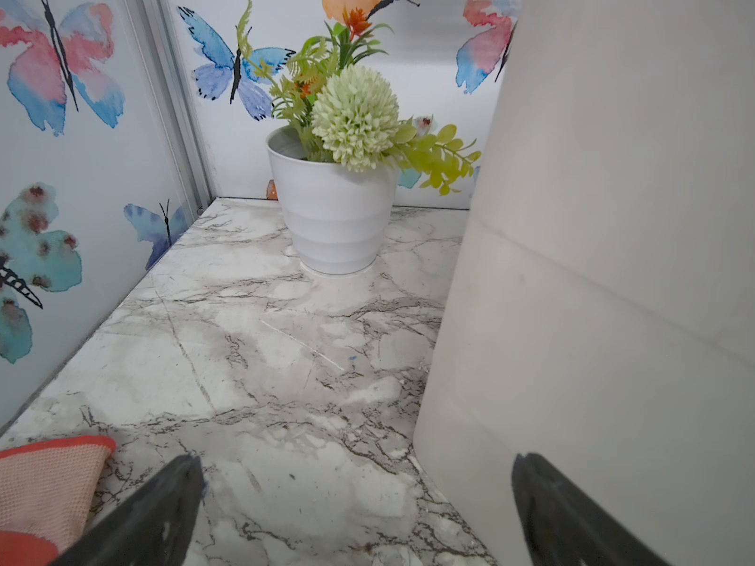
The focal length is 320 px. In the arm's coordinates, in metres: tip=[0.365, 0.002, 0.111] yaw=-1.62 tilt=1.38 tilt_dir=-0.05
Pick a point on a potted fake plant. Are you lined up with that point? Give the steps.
Potted fake plant: at (340, 152)
Where the gripper would land if it went straight down: below the picture
Offset right in the picture ≈ -0.007 m
Offset up in the picture ≈ 0.186 m
Picture right, in the arm's axes = (cos(yaw), sin(yaw)) = (cos(-1.62), sin(-1.62)) = (-0.049, -0.999)
Picture up, in the arm's axes = (-sin(yaw), cos(yaw)) = (0.999, -0.049)
Move = offset right × picture right + offset up × picture up = -0.007 × (-0.049, -0.999) + 0.186 × (0.999, -0.049) = (0.186, -0.002) m
Target = tip + move = (0.365, 0.002) + (0.186, -0.002) = (0.551, 0.000) m
Distance to move = √(0.186² + (-0.002)²) = 0.186 m
Lined up (within 0.02 m)? 0.186 ≥ 0.02, so no
